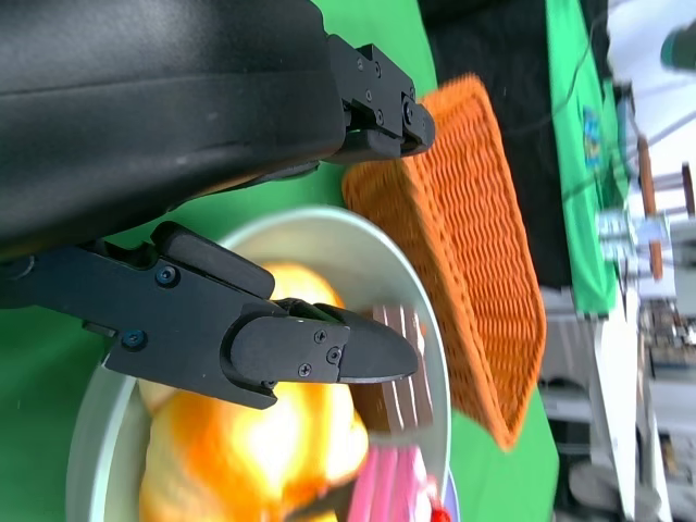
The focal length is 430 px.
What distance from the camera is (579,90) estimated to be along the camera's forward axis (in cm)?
81.4

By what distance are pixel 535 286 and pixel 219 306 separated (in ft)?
1.396

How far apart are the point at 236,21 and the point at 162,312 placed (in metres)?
0.052

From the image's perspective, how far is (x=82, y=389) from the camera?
7.33 inches

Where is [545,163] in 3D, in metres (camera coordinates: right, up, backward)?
(0.363, 0.188, -0.807)

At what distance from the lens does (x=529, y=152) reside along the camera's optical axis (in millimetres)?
811

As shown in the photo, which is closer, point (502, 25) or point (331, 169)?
point (331, 169)

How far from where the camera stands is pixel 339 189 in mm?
349

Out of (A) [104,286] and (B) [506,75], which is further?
(B) [506,75]

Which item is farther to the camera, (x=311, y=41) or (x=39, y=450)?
(x=39, y=450)

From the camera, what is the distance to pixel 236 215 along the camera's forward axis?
10.48 inches

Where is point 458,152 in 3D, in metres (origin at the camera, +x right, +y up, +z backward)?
(0.104, 0.110, -0.426)

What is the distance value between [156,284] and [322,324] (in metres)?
0.036

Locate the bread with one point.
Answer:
(251, 458)

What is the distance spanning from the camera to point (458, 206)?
0.445 meters

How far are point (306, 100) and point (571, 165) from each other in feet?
2.751

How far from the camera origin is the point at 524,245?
44.2 centimetres

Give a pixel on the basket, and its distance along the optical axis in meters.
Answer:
(479, 218), 0.445 meters

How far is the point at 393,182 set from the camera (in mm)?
294
